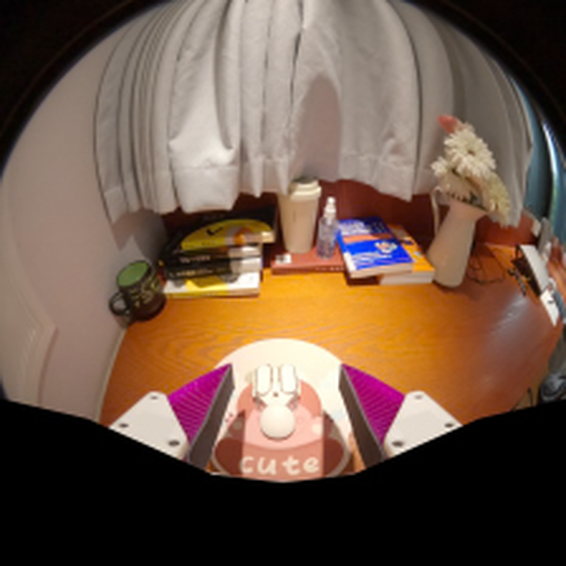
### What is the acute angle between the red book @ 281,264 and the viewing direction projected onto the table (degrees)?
86°

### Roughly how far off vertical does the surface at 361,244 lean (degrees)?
84°

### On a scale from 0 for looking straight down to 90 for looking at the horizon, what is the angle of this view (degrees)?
48°

